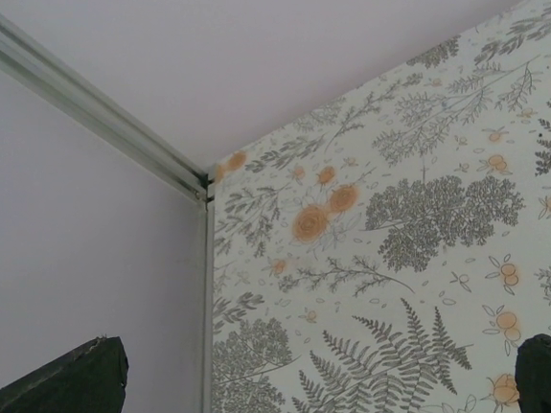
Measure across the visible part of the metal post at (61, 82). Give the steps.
Physical span: about 4.1 cm
Opposite edges: (48, 102), (71, 69)
Span in the image = sqrt((71 - 48)^2 + (102 - 69)^2) = 40 px
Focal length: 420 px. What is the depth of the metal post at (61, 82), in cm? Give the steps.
Depth = focal length * physical span / span in the image = 420 * 4.1 / 40 = 43.0 cm
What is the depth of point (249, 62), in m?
0.446
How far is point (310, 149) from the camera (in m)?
0.462
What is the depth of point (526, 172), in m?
0.325
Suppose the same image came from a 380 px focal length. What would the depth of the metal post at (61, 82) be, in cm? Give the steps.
Depth = focal length * physical span / span in the image = 380 * 4.1 / 40 = 38.9 cm
